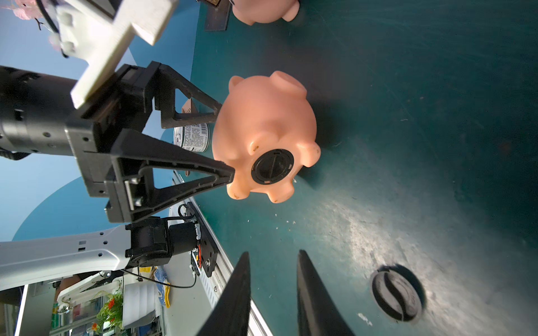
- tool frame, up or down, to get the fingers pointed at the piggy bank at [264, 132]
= up
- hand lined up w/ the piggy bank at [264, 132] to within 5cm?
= Yes
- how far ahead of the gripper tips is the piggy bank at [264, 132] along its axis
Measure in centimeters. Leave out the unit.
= 8.6
